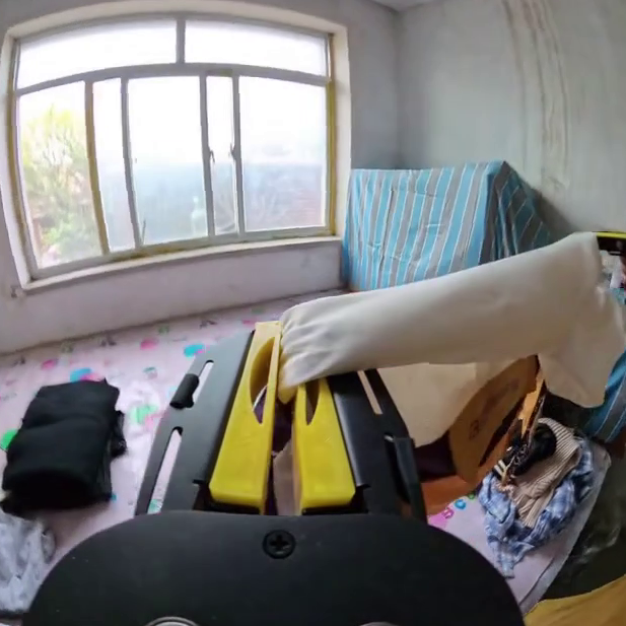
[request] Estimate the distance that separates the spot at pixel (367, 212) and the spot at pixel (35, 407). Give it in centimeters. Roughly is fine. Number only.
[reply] 223
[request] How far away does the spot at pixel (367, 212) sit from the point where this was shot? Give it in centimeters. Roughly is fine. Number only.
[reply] 198
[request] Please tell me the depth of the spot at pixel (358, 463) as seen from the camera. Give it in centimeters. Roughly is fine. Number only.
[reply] 7
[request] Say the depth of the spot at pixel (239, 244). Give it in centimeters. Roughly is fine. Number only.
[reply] 205
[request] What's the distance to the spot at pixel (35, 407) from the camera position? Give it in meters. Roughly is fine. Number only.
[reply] 0.73
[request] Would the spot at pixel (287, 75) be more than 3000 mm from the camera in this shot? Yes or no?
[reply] no
